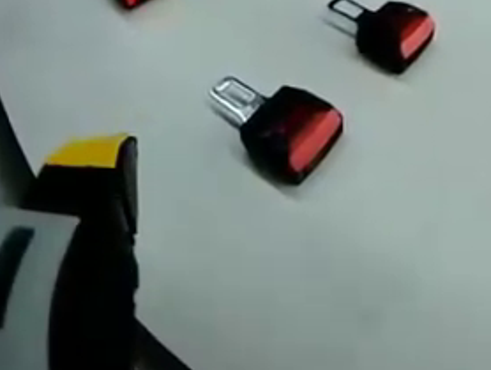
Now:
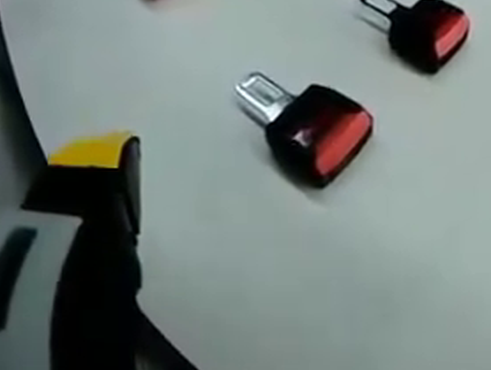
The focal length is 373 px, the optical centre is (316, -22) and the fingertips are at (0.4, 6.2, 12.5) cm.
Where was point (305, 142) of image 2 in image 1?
[278, 141]
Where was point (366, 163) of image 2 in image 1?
[338, 161]
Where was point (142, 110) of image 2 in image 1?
[122, 117]
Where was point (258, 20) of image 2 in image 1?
[230, 27]
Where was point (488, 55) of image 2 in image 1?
[454, 56]
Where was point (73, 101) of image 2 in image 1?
[54, 114]
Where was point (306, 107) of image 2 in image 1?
[278, 107]
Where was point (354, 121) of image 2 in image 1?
[325, 120]
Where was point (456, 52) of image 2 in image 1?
[422, 52]
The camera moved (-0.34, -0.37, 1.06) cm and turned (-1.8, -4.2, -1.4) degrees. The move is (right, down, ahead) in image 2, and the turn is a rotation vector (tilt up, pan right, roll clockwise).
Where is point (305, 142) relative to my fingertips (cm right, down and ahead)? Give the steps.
Same point in image 1: (278, 141)
Lens distortion: large, but it mostly cancels out here
Without the rotation = (278, 141) rotated by (1.8, 4.2, 1.4) degrees = (302, 126)
Disparity in y = 126 − 142 = -16 px
Pixels from centre = 126 − (-22) = 148 px
Depth = (focal length × move down − pixels from centre × move ahead) / disparity = (373 × (-0.37) − 148 × 1.06) / (-16) = (-138.01 − 156.88) / (-16) = -294.89 / (-16) = 18.4 cm
Right of the camera ≈ -0.6 cm
Down from the camera ≈ 8.7 cm
From the fingertips = (right, down, depth) − fingertips = (-0.6, 8.7, 18.4) − (0.4, 6.2, 12.5) = (-1.0, 2.5, 5.9) cm
Would the fingertips close on that exact spot? no
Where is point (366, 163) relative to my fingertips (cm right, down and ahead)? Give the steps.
Same point in image 1: (338, 161)
Lens distortion: too large to triangulate
Depth by eye ≈ 19.6 cm
Right of the camera ≈ 2.9 cm
Down from the camera ≈ 10.7 cm
From the fingertips = (right, down, depth) − fingertips = (2.9, 10.7, 19.6) − (0.4, 6.2, 12.5) = (2.5, 4.5, 7.1) cm
Would the fingertips close on that exact spot? no
